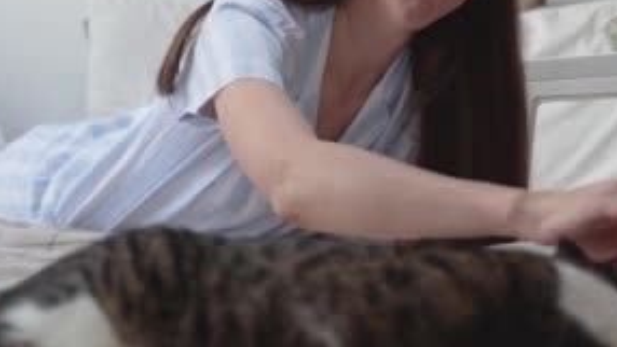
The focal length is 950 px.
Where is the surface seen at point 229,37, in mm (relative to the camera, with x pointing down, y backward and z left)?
(-140, -971, 81)

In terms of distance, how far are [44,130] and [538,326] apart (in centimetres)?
131

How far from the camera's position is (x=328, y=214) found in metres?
0.74

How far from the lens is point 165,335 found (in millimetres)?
572

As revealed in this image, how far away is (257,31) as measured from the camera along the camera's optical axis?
3.26 feet

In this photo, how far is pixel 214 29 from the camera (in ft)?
3.30

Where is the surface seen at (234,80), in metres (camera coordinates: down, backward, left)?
(-0.09, -0.91, 0.07)

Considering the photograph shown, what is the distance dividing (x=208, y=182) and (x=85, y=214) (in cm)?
23

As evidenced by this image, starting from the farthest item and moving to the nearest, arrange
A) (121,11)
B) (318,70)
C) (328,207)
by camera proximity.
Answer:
(121,11)
(318,70)
(328,207)

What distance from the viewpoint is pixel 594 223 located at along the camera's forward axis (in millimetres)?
603

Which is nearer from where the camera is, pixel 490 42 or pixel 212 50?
pixel 212 50

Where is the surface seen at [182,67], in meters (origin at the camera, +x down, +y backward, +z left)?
(-0.13, -1.18, 0.16)

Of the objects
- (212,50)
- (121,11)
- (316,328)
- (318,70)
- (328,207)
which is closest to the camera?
(316,328)

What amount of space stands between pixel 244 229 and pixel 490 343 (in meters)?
0.69

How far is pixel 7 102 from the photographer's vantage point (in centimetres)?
264

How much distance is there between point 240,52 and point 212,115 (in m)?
0.20

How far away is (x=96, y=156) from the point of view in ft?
4.55

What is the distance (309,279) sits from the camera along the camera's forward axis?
579 mm

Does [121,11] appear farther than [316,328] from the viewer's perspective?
Yes

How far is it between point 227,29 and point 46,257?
39 cm

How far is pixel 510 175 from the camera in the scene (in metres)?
1.27

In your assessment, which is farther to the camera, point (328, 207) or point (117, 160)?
point (117, 160)

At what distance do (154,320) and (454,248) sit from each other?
21 cm
